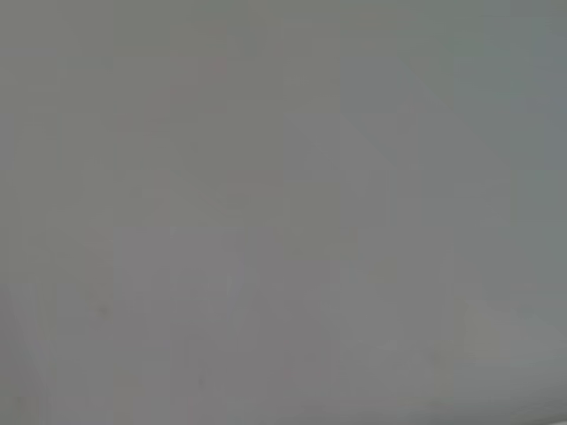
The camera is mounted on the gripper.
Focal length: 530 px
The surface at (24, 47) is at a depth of 286 millimetres.
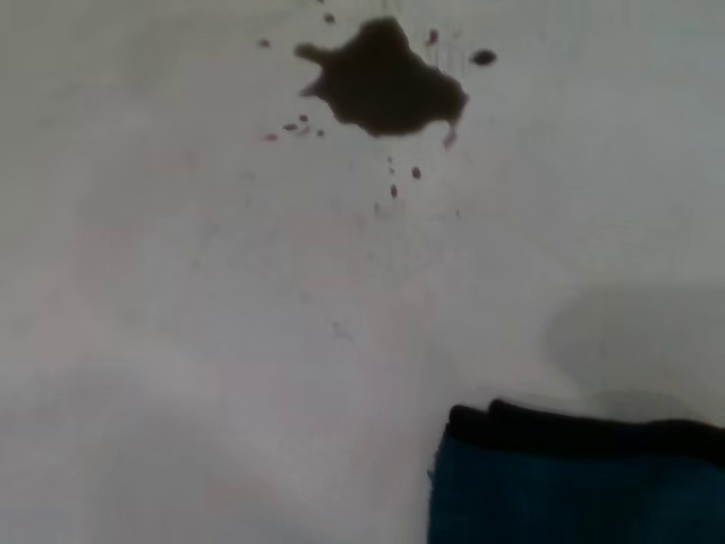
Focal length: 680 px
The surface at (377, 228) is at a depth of 214 millimetres.
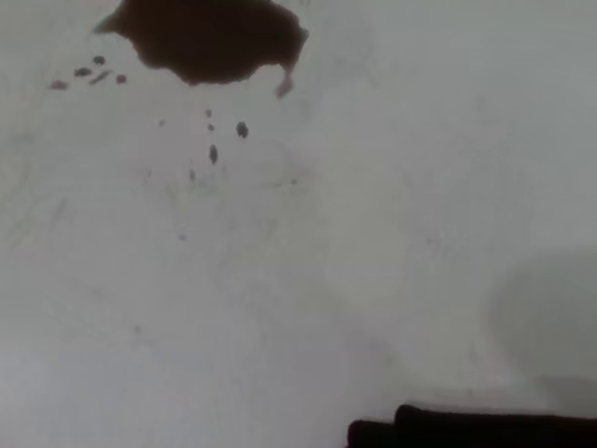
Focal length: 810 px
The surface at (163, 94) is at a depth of 210 millimetres.
